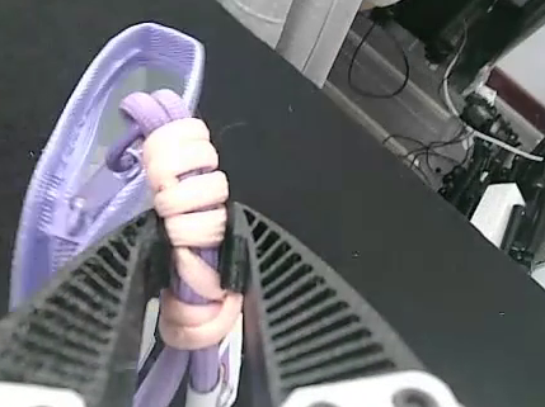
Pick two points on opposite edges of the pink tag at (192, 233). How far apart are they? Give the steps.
Physical span ≈ 5.3 cm
Edges: (180, 119), (204, 346)
Span in the image = √((204 - 180)² + (346 - 119)²) = 228 px
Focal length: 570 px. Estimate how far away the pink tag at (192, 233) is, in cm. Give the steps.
Depth = focal length × physical span / span in the image = 570 × 5.3 / 228 = 13.2 cm
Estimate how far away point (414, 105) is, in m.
1.48
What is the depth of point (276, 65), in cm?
48.8
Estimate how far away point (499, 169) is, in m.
1.29
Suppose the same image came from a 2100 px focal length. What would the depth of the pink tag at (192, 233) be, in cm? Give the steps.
Depth = focal length × physical span / span in the image = 2100 × 5.3 / 228 = 48.8 cm
